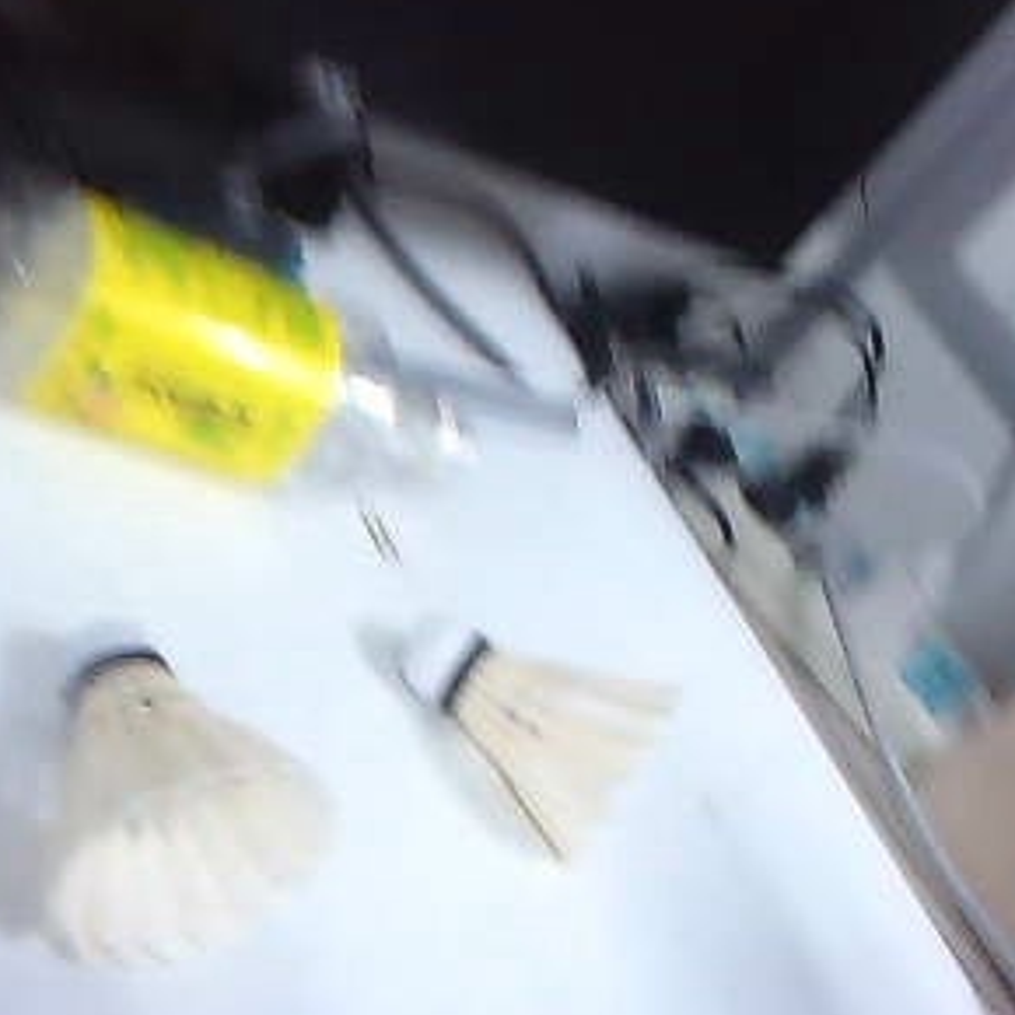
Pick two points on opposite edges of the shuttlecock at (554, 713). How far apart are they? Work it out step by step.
Real size ≈ 6.9 cm
Edges: (472, 631), (621, 780)
Size in pixels = sqrt((621 - 472)^2 + (780 - 631)^2) = 211 px
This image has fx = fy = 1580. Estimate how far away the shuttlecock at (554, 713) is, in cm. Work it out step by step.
Depth = focal length * real size / size in pixels = 1580 * 6.9 / 211 = 51.7 cm
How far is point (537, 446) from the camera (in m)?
0.67
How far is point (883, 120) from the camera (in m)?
0.70
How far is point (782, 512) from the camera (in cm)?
83.1
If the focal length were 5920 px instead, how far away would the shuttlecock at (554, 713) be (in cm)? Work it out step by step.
Depth = focal length * real size / size in pixels = 5920 * 6.9 / 211 = 193.6 cm
